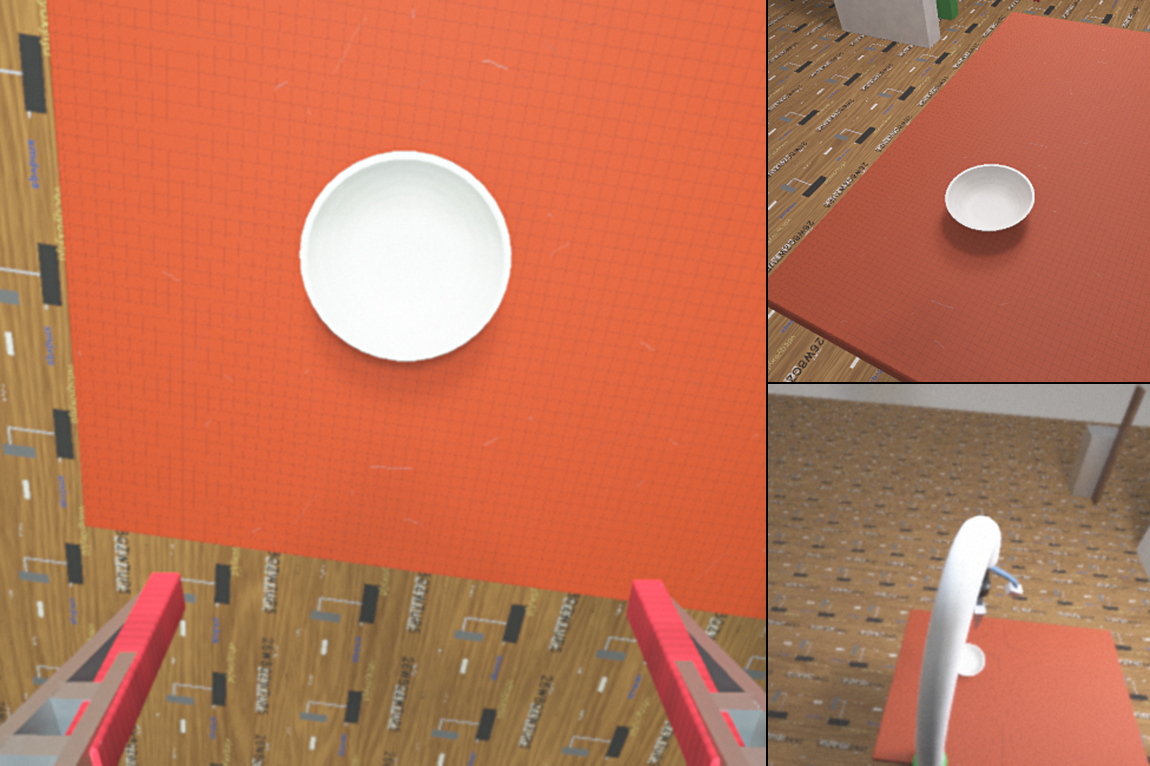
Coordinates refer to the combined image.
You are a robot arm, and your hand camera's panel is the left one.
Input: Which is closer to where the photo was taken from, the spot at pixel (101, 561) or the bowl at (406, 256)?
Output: The bowl at (406, 256).
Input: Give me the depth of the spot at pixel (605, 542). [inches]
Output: About 17.8in.
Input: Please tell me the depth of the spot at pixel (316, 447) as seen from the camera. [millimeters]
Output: About 437mm.
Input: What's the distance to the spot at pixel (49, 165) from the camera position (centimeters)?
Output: About 103.8cm.
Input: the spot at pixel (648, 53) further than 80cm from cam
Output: Nope.
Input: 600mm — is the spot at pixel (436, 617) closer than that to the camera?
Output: Nope.
